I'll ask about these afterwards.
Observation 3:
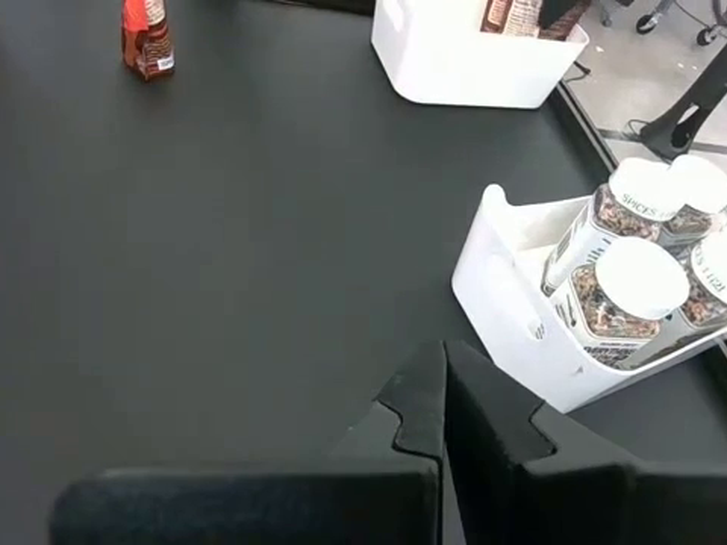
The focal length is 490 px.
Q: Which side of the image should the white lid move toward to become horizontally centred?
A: left
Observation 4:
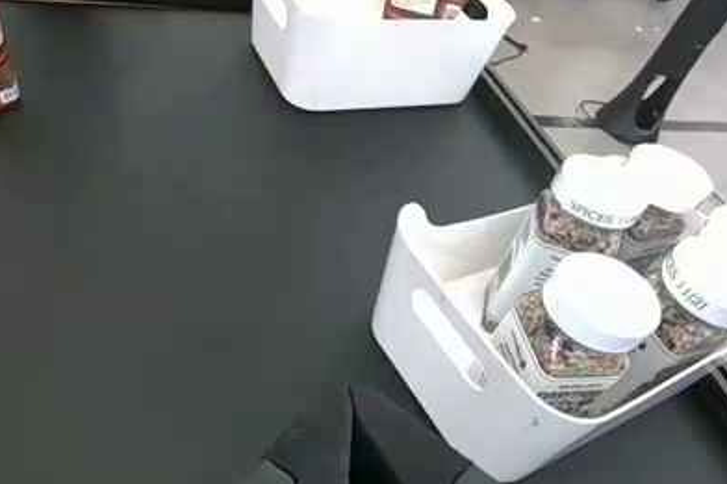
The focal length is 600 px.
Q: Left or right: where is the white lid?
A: right
